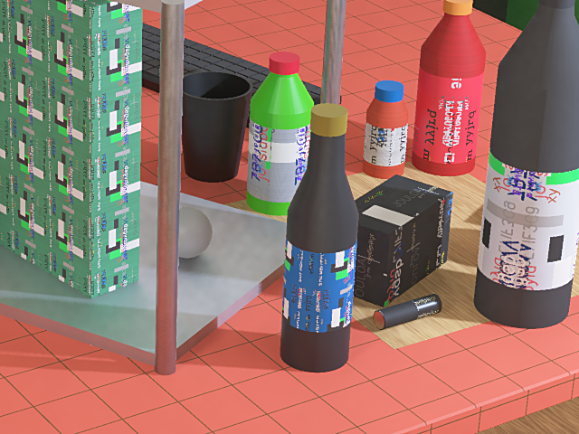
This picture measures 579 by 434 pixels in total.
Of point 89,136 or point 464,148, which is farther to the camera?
point 464,148

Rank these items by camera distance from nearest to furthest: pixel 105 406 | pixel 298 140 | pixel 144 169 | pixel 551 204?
pixel 105 406, pixel 551 204, pixel 298 140, pixel 144 169

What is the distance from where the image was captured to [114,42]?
5.109 feet

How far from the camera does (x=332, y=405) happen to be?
1.53 m

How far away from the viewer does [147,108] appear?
2.08 m

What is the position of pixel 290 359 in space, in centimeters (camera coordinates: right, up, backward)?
(0.1, -12.2, -157.9)

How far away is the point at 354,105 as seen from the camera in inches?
83.35

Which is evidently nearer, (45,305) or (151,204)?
(45,305)

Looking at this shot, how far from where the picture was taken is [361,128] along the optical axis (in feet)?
6.75

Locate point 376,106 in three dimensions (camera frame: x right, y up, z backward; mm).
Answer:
(91, 115, -1913)

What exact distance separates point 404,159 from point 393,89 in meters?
0.08

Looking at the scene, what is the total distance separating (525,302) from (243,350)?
258 millimetres

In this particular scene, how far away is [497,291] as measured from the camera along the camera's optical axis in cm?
165.7

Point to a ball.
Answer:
[194, 232]

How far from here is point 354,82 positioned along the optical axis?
218.0cm

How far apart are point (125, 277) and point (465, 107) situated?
450mm

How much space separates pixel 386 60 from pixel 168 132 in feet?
2.72

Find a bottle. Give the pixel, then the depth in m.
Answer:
(320,252), 1.524 m

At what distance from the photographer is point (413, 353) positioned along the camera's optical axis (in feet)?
5.29
